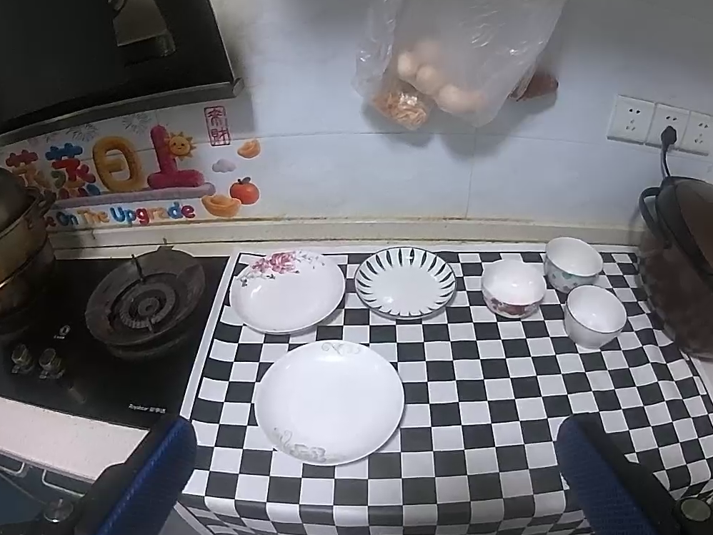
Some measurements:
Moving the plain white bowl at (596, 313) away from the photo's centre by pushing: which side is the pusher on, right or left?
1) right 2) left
2) left

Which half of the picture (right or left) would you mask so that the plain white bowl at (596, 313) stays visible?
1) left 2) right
1) left

